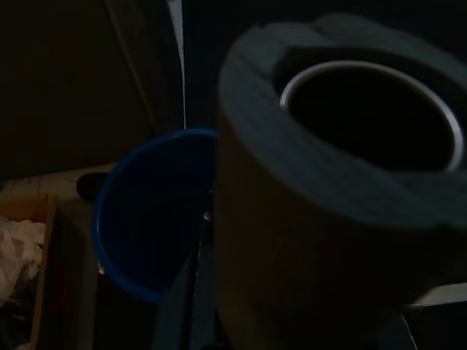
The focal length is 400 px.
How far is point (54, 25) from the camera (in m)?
0.660
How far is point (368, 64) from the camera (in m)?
0.060
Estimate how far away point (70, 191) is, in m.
0.956
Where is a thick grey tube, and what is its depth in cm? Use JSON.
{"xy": [331, 239], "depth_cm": 4.5}
